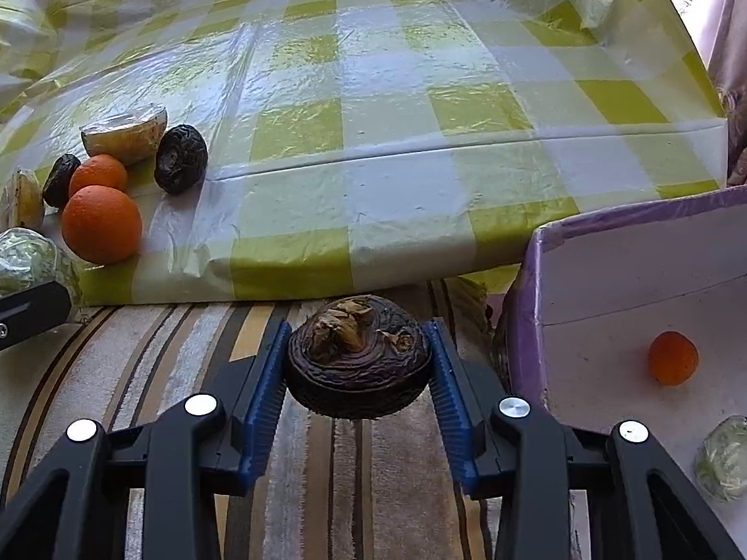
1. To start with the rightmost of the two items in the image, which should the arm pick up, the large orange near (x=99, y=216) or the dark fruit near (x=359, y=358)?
the dark fruit
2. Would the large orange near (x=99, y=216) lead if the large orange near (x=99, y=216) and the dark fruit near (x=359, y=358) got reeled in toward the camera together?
no
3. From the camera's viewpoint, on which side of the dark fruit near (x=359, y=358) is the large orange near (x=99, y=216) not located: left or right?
right
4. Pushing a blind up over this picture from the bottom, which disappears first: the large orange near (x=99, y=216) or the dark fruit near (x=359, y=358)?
the dark fruit
